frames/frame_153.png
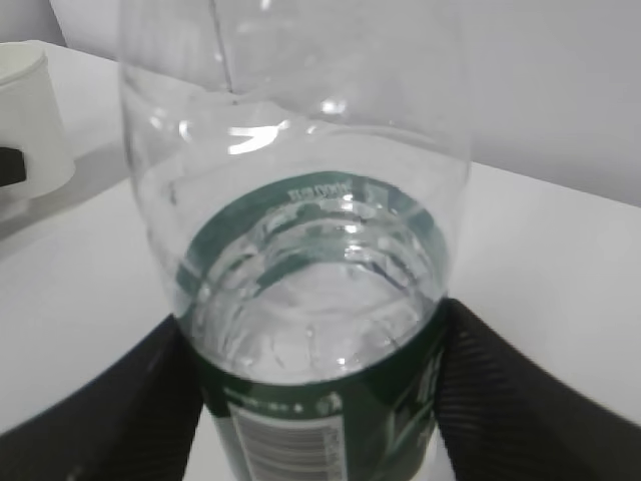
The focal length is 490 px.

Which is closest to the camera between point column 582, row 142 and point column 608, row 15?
point column 608, row 15
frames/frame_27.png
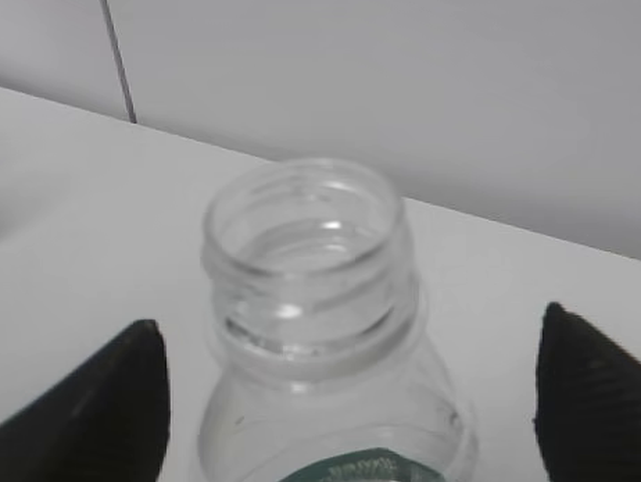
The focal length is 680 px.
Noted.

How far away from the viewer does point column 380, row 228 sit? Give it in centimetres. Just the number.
39.6
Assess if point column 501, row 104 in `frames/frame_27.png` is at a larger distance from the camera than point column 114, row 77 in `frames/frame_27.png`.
No.
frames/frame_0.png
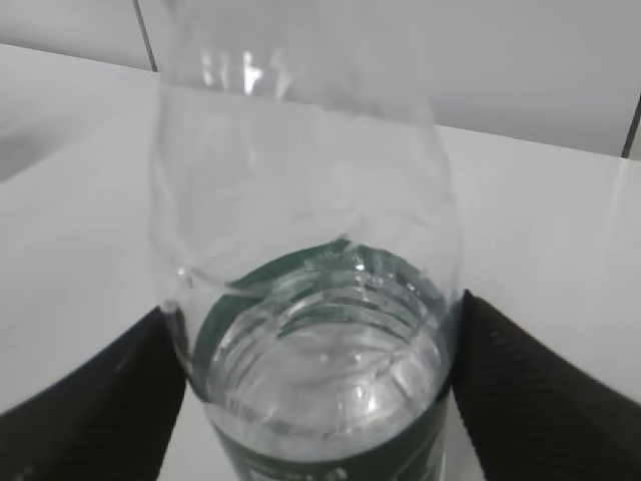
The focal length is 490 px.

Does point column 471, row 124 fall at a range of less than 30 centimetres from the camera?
No.
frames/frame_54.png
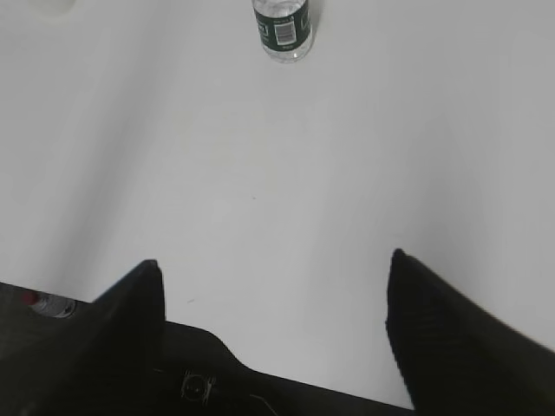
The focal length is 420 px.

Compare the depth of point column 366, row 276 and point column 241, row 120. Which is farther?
point column 241, row 120
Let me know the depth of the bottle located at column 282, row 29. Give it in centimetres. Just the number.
42.1
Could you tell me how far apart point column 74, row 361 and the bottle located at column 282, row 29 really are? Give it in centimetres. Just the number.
39.9
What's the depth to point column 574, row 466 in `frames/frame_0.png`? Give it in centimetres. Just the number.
6.8
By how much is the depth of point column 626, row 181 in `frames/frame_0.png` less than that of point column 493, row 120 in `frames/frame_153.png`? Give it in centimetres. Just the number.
10.5
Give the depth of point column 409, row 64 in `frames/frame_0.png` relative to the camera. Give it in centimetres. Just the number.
37.4
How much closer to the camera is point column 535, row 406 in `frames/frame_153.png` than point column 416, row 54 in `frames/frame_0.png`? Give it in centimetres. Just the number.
29.3
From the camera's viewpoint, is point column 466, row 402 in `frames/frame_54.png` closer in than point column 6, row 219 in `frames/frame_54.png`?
Yes.
